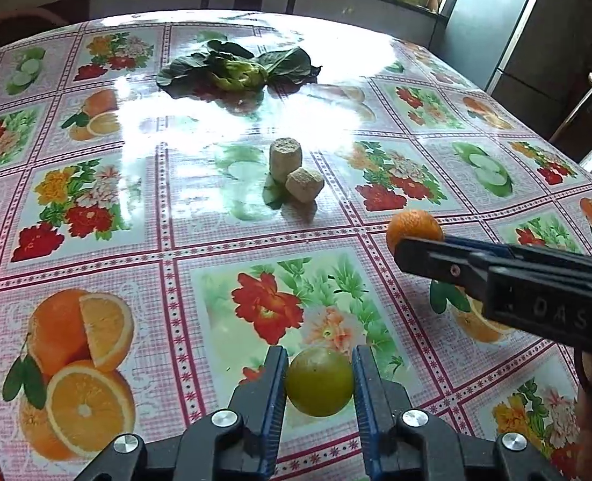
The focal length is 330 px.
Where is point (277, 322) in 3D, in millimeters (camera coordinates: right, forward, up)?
(-10, 163, -41)

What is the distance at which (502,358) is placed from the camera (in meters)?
0.17

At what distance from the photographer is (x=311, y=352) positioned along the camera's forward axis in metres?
0.11

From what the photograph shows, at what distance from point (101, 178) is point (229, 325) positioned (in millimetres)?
150

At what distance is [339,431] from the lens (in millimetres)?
130

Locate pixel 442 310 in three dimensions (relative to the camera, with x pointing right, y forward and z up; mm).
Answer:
(90, 187, -42)

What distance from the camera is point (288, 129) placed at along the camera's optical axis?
0.949 ft

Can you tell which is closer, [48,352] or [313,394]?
[313,394]

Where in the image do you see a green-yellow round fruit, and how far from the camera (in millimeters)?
(319, 382), 102 millimeters

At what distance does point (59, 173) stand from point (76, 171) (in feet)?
0.05

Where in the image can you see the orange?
(413,229)

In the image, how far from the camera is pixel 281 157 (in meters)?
0.22

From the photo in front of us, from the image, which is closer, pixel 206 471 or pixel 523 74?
pixel 206 471

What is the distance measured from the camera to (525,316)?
0.287 ft

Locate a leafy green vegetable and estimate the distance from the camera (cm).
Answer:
(235, 70), 30.1 cm

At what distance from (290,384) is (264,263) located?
90 mm

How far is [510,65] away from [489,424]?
150.3 centimetres

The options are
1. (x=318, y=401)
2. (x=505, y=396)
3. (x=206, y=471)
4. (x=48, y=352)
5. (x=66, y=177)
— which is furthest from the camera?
(x=66, y=177)

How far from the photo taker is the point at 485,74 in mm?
1192

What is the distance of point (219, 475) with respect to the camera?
0.06 m
